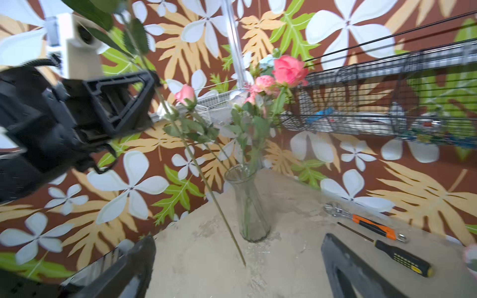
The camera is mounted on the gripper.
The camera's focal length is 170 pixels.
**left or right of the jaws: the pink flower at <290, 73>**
right

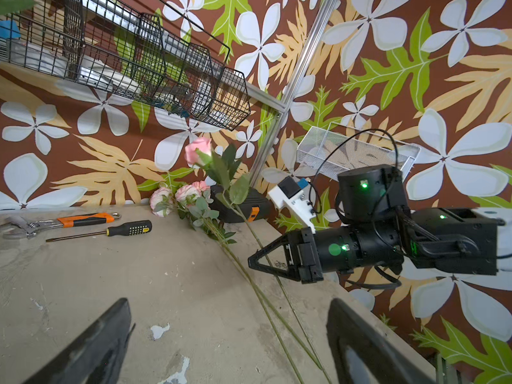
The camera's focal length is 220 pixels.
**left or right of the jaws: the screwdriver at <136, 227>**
left

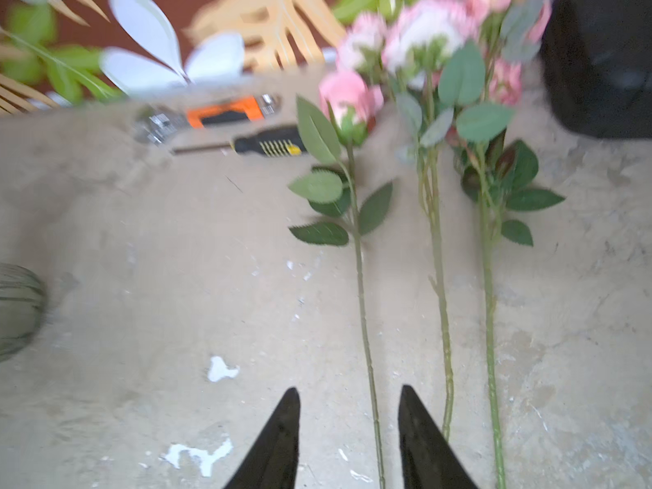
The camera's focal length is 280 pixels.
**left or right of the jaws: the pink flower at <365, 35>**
right

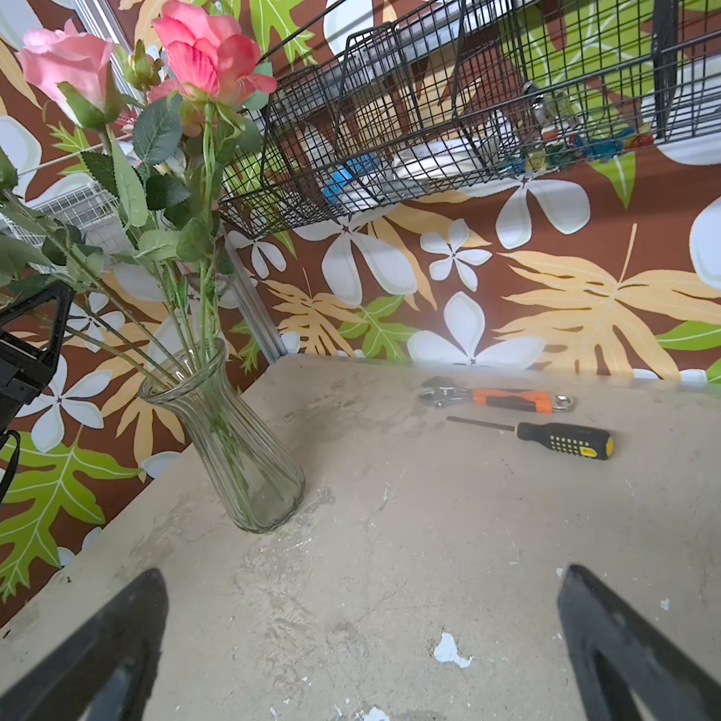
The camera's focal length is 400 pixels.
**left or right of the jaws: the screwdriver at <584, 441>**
right

